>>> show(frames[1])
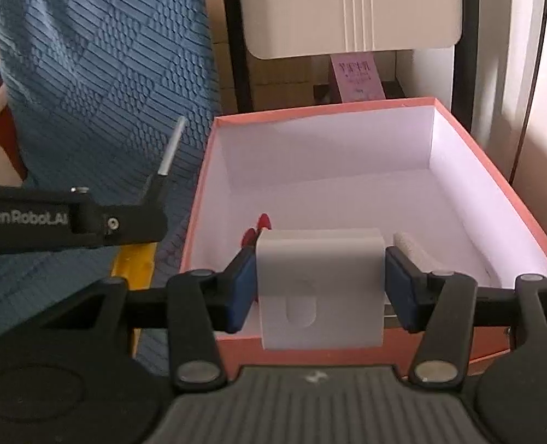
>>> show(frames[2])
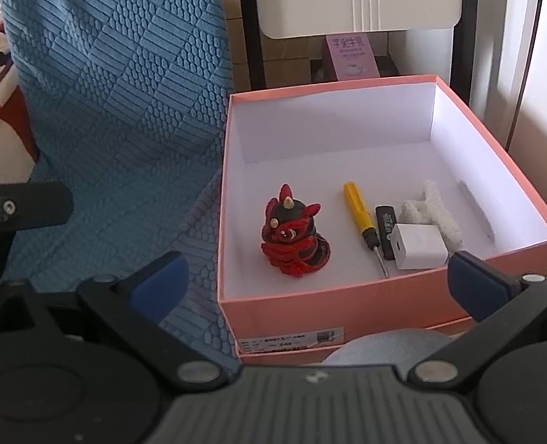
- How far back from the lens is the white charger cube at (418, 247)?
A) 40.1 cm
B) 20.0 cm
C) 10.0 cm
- A
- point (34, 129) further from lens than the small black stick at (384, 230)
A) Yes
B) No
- A
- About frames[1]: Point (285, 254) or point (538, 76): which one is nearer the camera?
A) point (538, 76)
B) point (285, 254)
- B
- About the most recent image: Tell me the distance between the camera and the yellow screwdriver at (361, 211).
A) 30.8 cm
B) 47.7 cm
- B
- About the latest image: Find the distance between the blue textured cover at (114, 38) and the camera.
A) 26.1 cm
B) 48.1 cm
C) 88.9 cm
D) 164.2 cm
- B
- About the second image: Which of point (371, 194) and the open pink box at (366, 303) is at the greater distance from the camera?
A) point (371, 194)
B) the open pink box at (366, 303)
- A
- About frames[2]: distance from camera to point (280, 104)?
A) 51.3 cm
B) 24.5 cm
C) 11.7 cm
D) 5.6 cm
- A
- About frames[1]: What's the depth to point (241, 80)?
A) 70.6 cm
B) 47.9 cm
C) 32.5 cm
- B
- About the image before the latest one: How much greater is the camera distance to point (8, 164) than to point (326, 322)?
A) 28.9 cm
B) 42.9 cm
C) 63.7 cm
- B
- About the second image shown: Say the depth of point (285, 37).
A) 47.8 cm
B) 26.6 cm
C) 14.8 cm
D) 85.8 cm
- A
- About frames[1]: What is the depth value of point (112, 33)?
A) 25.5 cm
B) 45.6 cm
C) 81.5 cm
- B
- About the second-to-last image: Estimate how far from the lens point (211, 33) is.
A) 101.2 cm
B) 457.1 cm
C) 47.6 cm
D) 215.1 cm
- C
